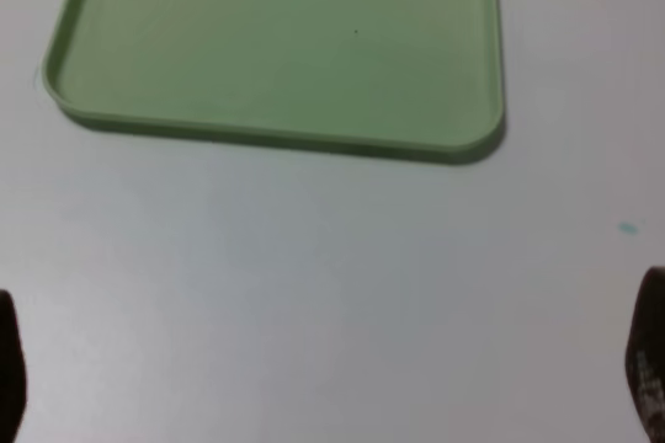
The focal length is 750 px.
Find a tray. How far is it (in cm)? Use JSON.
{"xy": [267, 133], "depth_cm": 42.2}
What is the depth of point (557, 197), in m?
0.409
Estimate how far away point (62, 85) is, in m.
0.444
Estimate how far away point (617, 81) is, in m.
0.452
